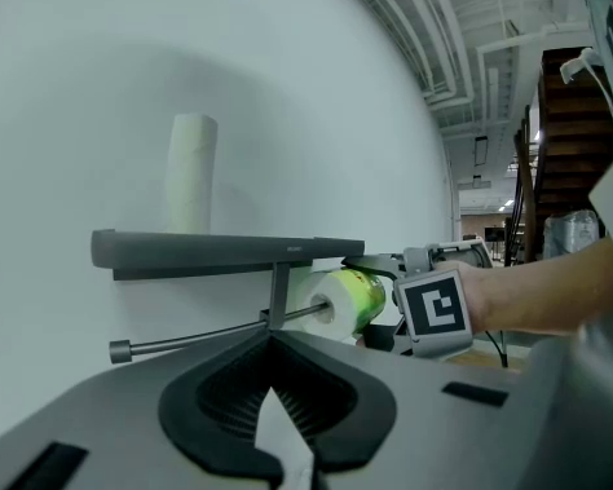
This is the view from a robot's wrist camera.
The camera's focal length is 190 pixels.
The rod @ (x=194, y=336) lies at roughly 137 mm from the camera.
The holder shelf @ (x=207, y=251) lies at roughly 111 mm from the camera.
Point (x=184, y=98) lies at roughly 161 mm from the camera.
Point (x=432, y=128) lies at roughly 1561 mm from the camera.
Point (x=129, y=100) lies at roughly 119 mm from the camera.
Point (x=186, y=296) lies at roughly 186 mm from the camera.
